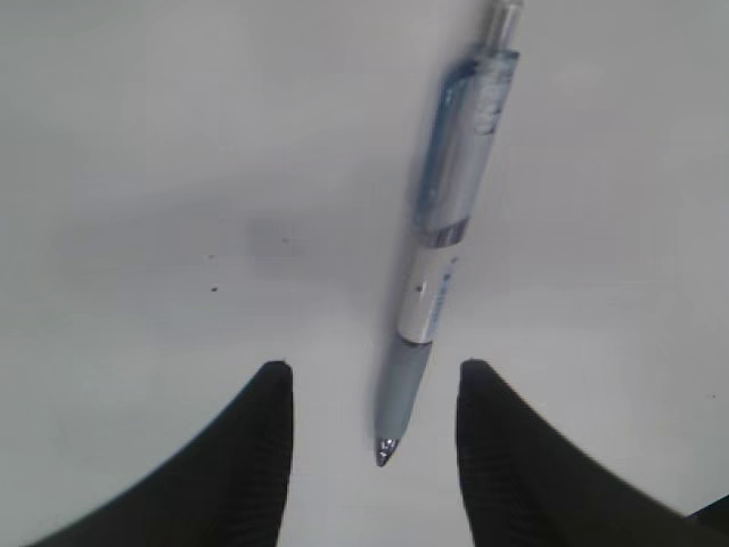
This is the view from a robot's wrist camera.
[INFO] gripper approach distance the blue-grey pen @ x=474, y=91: 0.04 m.
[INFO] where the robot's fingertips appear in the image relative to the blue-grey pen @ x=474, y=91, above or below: Below.
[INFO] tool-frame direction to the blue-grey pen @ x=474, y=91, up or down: Up.
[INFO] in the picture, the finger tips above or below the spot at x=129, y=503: Above.
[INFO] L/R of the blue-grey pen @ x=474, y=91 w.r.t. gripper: Right.
